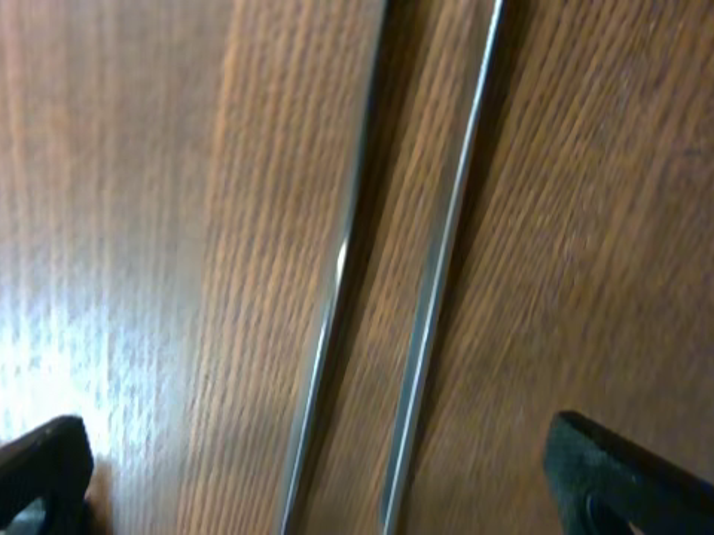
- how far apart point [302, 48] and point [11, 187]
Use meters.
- ~0.083 meters.
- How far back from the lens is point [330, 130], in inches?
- ~4.5 inches.
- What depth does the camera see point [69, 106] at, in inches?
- ~4.4 inches.
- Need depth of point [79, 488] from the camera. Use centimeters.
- ~8.9 centimeters.
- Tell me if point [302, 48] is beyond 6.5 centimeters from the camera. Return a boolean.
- True
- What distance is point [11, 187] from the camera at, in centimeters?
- ~11.8 centimeters.
